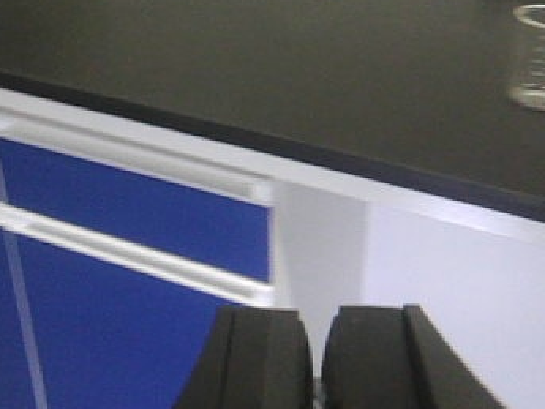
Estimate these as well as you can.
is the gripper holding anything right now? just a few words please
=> nothing that i can see
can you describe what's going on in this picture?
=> a dark gripper is pointing toward a bench with a dark countertop, with blue drawer or cabinet fronts with white trim below it on the left and a plain pale area on the right. part of a clear glass container is visible on the countertop at the top right edge.
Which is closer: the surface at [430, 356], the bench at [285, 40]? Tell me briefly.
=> The surface at [430, 356] is closest.
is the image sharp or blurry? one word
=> blurry
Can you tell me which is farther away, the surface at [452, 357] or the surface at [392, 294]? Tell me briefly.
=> It would be the surface at [392, 294].
